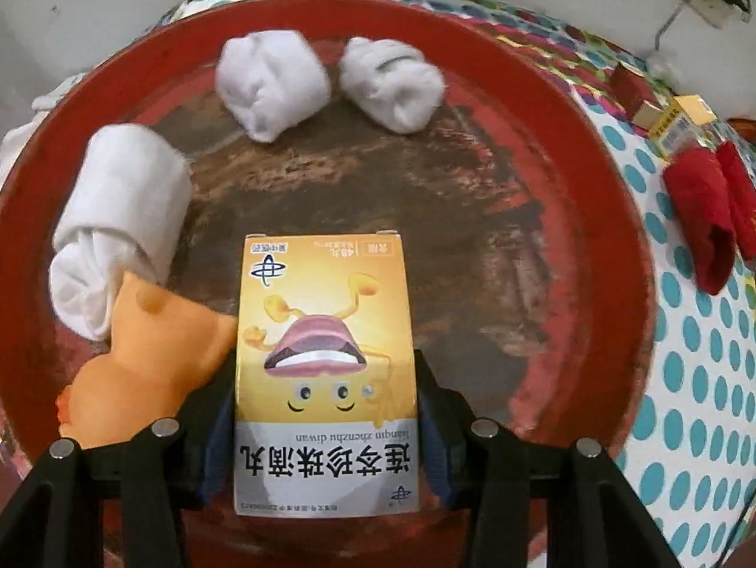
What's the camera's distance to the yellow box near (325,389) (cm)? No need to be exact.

9 cm

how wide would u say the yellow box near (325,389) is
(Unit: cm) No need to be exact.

5 cm

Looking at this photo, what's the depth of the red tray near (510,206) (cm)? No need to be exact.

17 cm

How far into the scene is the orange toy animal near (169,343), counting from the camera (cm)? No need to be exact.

10 cm

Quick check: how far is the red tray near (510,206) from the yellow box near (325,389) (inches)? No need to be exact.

5 in

